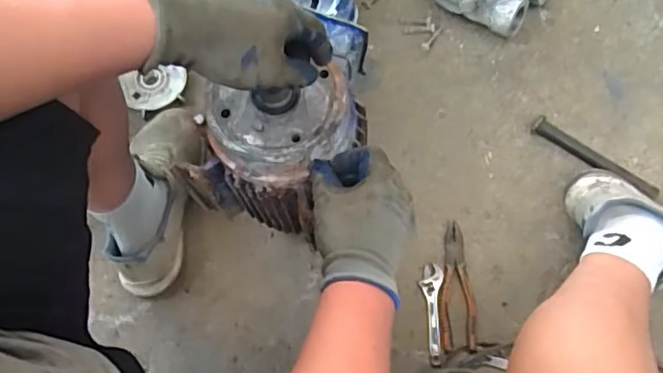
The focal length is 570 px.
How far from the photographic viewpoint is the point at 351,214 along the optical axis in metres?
0.51

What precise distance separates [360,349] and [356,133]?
0.27m

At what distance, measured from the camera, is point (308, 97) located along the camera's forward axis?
1.897ft

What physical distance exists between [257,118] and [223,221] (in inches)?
15.02

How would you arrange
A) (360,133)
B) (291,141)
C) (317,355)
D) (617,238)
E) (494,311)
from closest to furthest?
(317,355)
(291,141)
(360,133)
(617,238)
(494,311)

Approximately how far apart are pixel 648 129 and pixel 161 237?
2.638 feet

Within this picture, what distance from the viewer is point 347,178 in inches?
23.03

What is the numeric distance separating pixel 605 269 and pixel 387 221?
1.107ft

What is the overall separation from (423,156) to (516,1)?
0.989 feet

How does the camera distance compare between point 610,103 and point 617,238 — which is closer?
point 617,238

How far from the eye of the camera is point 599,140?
0.95 metres

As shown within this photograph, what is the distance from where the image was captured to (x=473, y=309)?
854mm

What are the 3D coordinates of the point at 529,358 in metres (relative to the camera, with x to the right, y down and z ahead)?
(0.195, 0.170, 0.560)

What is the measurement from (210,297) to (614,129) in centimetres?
72.0

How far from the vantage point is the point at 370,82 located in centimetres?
102.7

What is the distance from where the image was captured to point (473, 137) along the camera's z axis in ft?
3.15

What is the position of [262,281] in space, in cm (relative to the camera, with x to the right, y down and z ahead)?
(-10.4, 14.4, 88.1)

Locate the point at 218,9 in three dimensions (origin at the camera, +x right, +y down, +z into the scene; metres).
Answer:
(-0.082, -0.129, 0.417)

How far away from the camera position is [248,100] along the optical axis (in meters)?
0.58

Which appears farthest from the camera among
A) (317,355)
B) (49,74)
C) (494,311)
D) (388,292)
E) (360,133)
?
(494,311)

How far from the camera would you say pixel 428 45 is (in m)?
1.03

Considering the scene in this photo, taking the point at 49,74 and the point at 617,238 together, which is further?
the point at 617,238

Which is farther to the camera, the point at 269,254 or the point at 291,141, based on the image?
the point at 269,254
